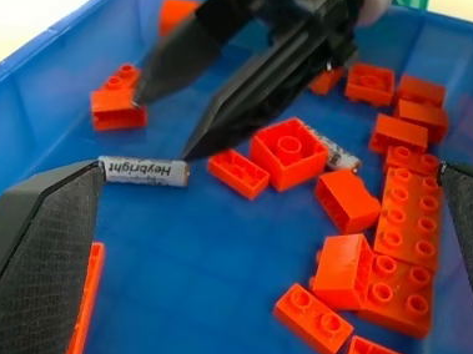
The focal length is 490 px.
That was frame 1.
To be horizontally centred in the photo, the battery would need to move right.
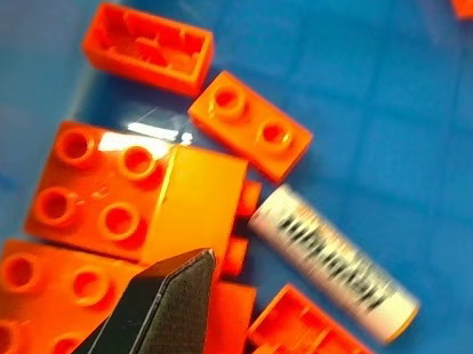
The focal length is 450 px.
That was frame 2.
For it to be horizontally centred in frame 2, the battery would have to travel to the left.
